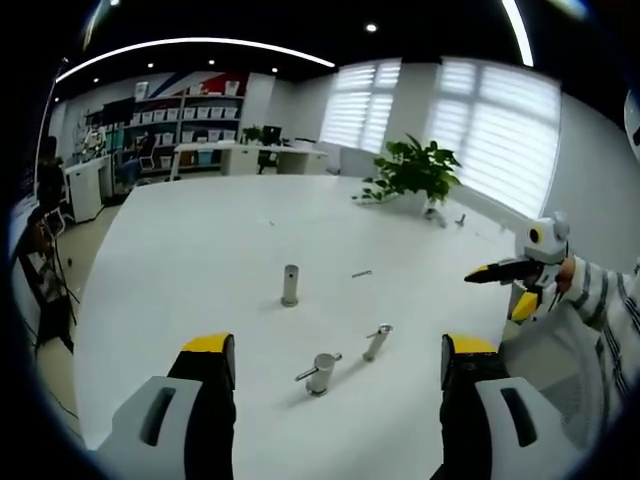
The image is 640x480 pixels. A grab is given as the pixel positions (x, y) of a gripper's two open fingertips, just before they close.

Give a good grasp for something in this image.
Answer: [[374, 327], [380, 361]]

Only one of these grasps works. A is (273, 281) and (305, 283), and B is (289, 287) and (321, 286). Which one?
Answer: A

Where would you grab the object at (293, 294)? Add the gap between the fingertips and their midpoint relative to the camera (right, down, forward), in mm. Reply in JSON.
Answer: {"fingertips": [[276, 283], [303, 286]], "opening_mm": 40, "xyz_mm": [-64, 58, 298]}

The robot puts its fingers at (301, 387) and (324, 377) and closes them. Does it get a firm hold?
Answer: No

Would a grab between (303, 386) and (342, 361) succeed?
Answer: No

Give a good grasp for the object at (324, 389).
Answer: [[304, 351], [320, 404]]

